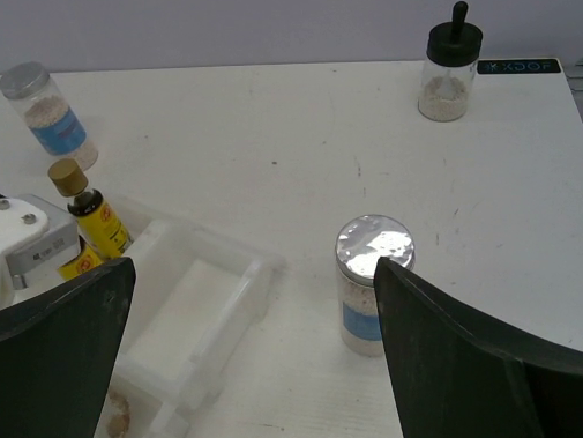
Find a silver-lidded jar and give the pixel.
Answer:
[367, 283]

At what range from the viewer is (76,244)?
236mm

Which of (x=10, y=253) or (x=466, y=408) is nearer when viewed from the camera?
(x=466, y=408)

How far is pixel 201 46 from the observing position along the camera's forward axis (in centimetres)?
72.8

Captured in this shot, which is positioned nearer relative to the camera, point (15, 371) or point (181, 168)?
point (15, 371)

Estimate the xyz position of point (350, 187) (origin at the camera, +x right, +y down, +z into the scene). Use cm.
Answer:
(7.2, -3.8, 56.2)

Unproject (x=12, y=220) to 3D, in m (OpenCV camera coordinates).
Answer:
(-0.134, 0.001, 0.209)

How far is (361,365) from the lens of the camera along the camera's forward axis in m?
0.430

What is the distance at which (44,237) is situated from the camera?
0.702ft

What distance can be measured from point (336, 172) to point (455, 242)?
0.168m

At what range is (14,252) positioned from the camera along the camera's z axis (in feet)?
0.663

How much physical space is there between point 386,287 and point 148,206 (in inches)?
17.42

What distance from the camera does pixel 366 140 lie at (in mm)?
609

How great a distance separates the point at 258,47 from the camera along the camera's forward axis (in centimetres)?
71.9

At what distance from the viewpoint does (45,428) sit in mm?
91

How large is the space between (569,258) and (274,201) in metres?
0.327

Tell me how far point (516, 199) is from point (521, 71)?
0.242 meters
